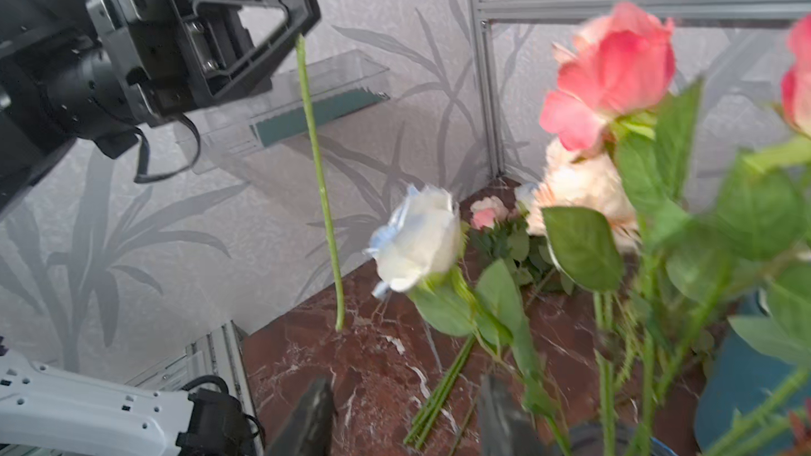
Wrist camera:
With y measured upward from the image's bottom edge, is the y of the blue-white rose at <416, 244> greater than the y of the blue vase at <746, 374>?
Yes
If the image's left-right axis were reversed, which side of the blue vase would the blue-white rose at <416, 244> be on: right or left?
Right
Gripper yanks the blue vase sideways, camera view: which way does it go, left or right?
Left
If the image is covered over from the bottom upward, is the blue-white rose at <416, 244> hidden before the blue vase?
No
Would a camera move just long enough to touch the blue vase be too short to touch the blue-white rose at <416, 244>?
No
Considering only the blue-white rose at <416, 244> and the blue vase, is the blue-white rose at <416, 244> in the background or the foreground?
The foreground
